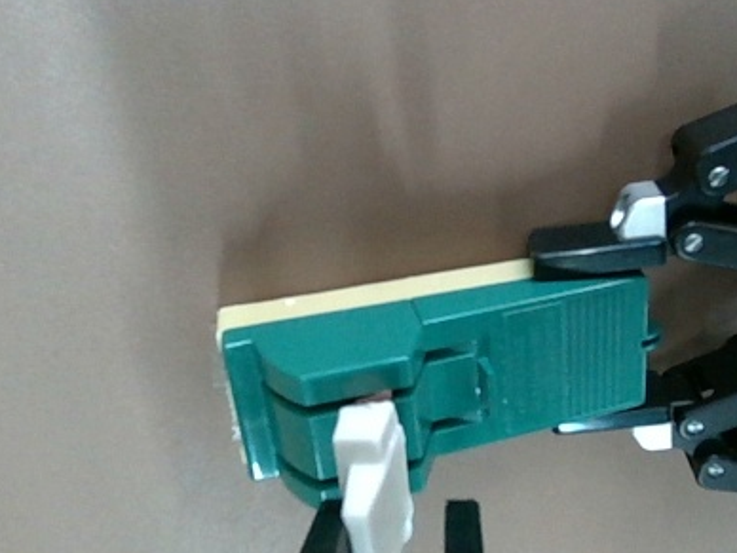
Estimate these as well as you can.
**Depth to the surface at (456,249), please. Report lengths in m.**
I'd estimate 0.218 metres.

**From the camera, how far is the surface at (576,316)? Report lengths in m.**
0.200 metres or so.

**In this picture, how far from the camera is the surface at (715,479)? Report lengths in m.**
0.219 metres or so.

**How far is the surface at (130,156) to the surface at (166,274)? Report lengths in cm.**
About 3.3 centimetres, straight-line.

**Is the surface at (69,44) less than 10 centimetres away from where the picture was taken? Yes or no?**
No

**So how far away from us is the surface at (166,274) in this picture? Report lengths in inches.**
I'd estimate 8.3 inches.

